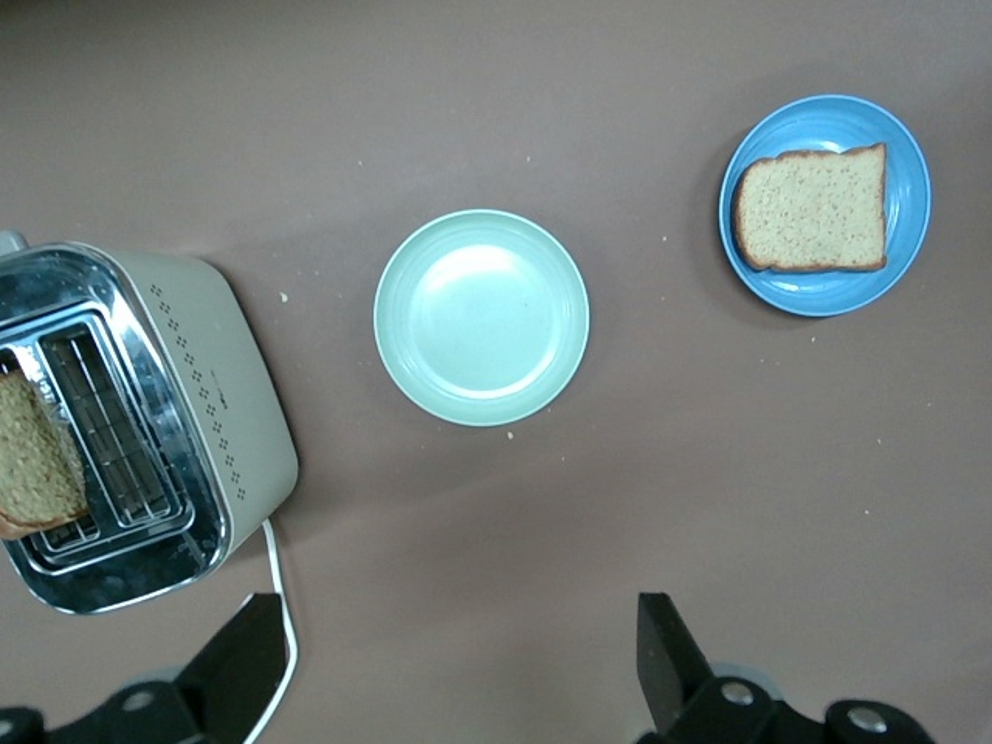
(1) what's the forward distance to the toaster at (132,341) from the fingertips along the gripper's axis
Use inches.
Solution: Still 9 in.
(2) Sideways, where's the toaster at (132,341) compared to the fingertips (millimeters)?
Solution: It's 233 mm to the left.
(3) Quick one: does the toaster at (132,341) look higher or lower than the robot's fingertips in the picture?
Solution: The toaster at (132,341) is higher in the picture.
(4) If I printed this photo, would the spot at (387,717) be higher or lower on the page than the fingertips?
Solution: The spot at (387,717) is lower in the photo.
